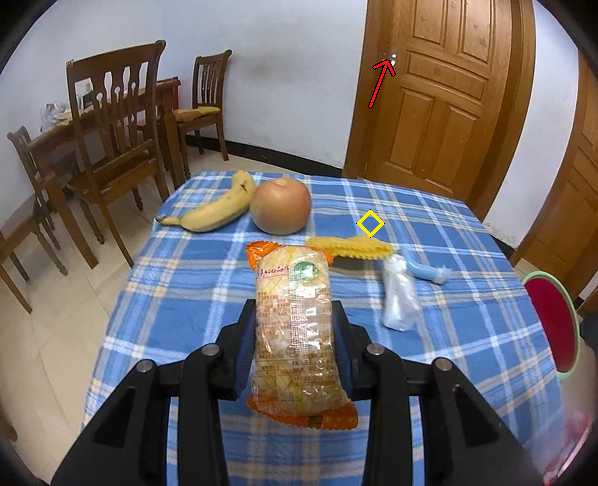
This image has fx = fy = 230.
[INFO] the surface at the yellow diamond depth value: 304 millimetres.
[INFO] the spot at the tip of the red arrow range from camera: 1002 millimetres.
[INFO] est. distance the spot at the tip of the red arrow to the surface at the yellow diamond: 1401 millimetres.
